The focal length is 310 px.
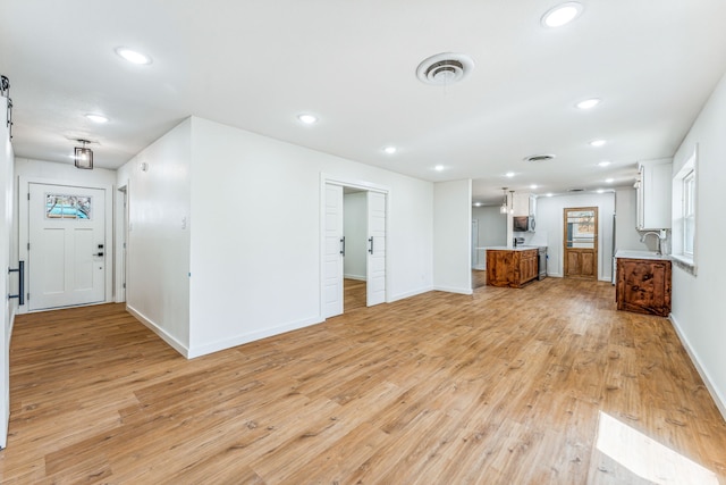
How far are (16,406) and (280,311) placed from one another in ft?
7.57

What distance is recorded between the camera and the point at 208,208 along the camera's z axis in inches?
131

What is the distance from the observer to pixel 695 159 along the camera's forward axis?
10.3ft

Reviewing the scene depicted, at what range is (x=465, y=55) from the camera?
208 centimetres

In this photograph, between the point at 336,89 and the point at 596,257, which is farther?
the point at 596,257

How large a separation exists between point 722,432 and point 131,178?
6998mm

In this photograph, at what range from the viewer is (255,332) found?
3.74 meters

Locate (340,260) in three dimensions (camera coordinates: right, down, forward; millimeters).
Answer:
(-354, 291, 5004)

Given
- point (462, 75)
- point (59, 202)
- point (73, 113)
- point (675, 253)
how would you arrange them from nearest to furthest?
point (462, 75)
point (73, 113)
point (675, 253)
point (59, 202)

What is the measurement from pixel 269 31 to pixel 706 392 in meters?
4.19

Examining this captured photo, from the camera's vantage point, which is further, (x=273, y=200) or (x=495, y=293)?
(x=495, y=293)

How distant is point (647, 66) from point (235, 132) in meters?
3.71

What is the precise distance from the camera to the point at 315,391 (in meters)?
2.57

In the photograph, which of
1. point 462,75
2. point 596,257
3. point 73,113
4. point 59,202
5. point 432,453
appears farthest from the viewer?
point 596,257

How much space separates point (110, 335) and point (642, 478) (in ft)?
17.1

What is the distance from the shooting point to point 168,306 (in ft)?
12.1

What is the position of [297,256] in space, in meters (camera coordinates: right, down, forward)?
(-0.88, 0.18, 4.23)

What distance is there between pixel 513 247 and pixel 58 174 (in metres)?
10.0

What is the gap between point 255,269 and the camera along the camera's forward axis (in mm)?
3748

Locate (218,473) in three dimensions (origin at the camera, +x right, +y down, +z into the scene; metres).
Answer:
(-0.78, 1.24, 1.68)

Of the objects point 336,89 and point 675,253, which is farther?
point 675,253

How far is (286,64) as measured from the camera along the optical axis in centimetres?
222

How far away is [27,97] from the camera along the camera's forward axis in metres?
2.74
